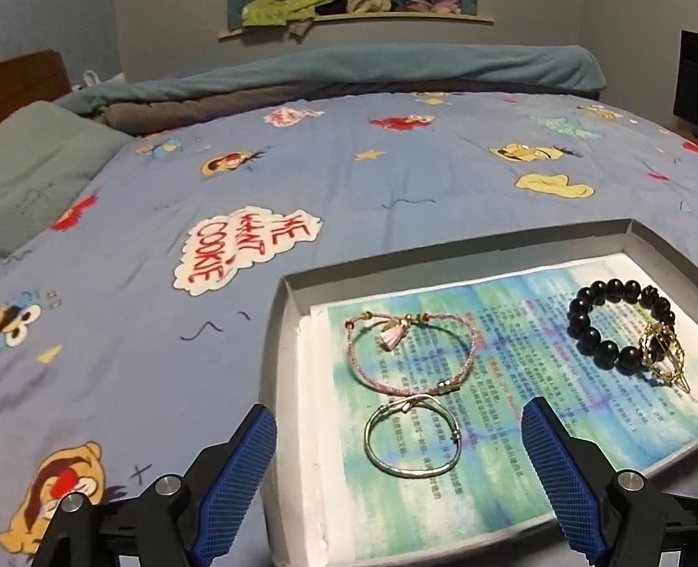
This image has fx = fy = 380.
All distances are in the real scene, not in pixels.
Q: What distance is there between the spot at <280, 514> and the spot at <465, 207>?
A: 12.9in
Q: Camera distance of the spot at <589, 516>?
A: 2.1in
Q: From the camera, how far is the spot at <465, 207>?
A: 14.4in
